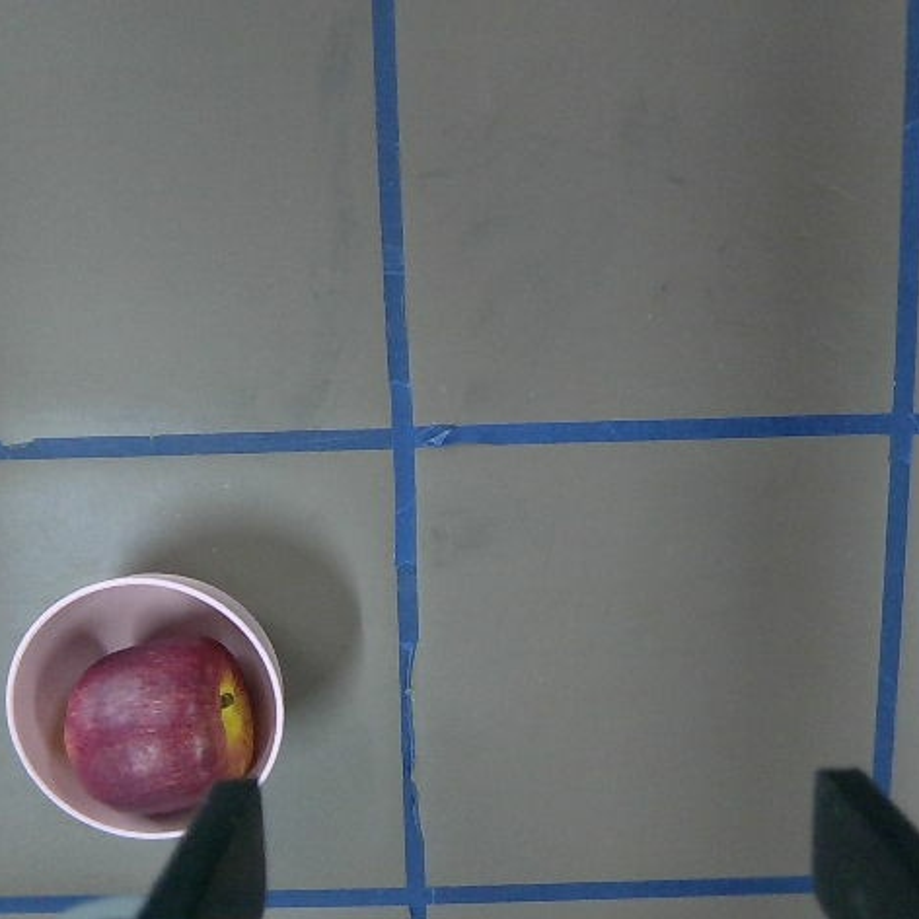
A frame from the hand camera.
The side of the gripper that the bowl at [113, 614] is on is the left.
Relative to the gripper, the apple at [160, 715] is on the left.
